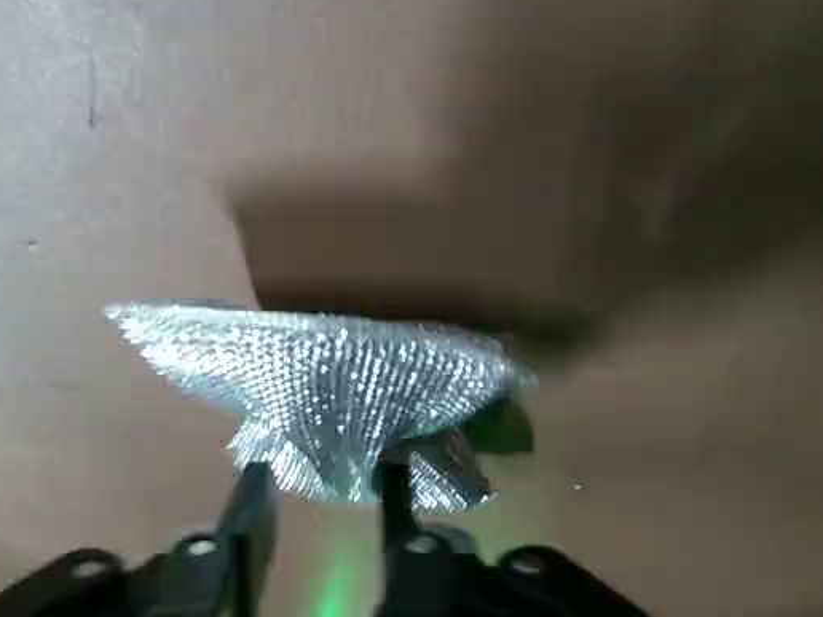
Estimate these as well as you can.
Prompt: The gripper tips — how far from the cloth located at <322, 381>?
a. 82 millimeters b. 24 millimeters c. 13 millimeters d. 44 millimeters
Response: d.

